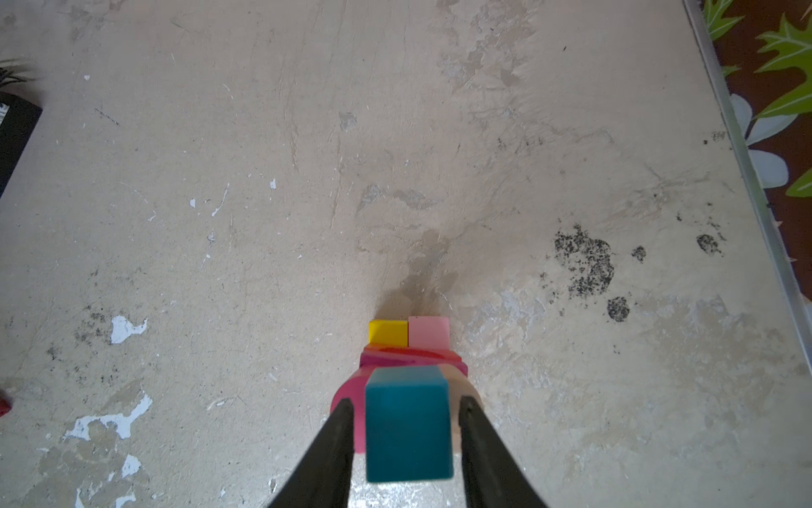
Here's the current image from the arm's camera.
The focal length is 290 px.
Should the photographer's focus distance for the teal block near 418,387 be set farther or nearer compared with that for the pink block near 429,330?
nearer

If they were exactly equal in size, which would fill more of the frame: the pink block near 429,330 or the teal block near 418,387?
the teal block

